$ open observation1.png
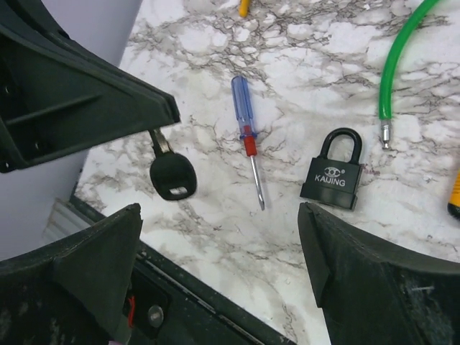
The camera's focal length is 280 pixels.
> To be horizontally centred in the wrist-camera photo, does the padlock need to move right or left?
Left.
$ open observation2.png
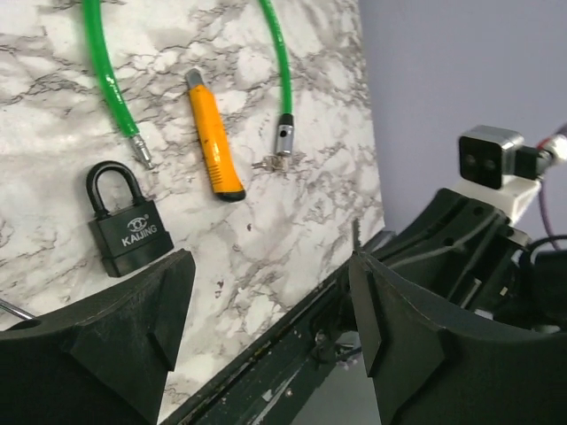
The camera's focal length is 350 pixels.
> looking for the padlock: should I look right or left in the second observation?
Left.
